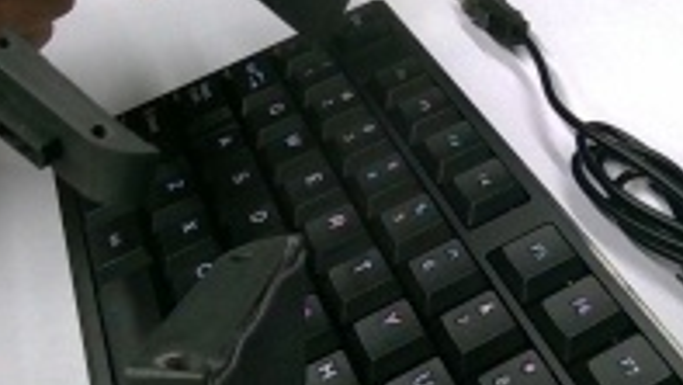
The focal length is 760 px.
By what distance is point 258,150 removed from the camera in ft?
0.79

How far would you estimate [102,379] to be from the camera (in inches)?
7.88

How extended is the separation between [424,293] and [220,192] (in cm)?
7.7

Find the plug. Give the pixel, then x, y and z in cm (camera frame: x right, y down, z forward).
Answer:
(490, 12), at (5.5, -6.6, 27.7)

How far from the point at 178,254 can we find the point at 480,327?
0.297ft

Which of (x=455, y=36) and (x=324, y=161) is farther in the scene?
(x=455, y=36)

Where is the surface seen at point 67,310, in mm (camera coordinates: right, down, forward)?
(-82, 36, 239)

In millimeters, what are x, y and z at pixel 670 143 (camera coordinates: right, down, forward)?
(102, -15, 224)

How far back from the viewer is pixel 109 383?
19.8cm

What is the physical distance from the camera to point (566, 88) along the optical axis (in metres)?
0.25

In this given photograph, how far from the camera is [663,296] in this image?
188mm

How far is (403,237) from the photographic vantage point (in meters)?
0.20

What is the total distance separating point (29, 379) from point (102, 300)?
3.4 centimetres

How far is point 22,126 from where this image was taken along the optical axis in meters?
0.17

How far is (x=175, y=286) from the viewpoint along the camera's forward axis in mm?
209

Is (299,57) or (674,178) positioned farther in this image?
(299,57)

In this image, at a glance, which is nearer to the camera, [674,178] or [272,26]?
[674,178]

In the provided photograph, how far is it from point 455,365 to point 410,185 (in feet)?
0.19
